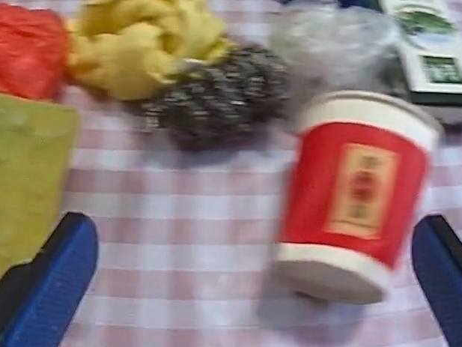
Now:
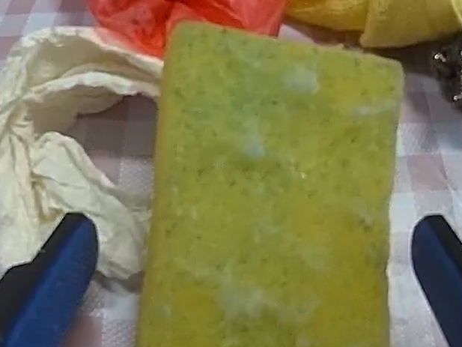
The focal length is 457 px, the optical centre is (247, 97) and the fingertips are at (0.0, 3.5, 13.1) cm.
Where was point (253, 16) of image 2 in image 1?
[27, 83]
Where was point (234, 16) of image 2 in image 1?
[14, 84]
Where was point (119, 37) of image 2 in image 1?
out of view
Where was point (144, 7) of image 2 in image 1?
out of view
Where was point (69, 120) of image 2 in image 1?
out of view
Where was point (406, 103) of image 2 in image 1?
[131, 137]
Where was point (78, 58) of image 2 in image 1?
out of view
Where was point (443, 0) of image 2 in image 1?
[142, 67]
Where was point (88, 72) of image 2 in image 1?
out of view
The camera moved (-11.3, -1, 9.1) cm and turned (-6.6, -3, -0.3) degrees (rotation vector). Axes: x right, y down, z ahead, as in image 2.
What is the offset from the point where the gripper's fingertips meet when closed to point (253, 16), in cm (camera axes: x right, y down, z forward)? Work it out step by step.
In image 1: (27, 83)
Lens distortion: too large to triangulate
Depth ≈ 15.0 cm
Right of the camera = (x − centre x) × depth / focal length = (253 − 247) × 15.0 / 457 = 0.2 cm
Down from the camera = (y − centre y) × depth / focal length = (16 − 97) × 15.0 / 457 = -2.7 cm
From the fingertips = (right, down, depth) − fingertips = (0.2, -2.7, 15.0) − (0.0, 3.5, 13.1) = (0.2, -6.2, 1.9) cm
Would the fingertips close on that exact spot? no
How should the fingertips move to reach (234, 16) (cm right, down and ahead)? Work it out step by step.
In image 1: (14, 84)
Lens distortion: too large to triangulate
Depth ≈ 14.6 cm
Right of the camera = (x − centre x) × depth / focal length = (234 − 247) × 14.6 / 457 = -0.4 cm
Down from the camera = (y − centre y) × depth / focal length = (16 − 97) × 14.6 / 457 = -2.6 cm
From the fingertips = (right, down, depth) − fingertips = (-0.4, -2.6, 14.6) − (0.0, 3.5, 13.1) = (-0.4, -6.1, 1.5) cm
Would the fingertips close on that exact spot? no
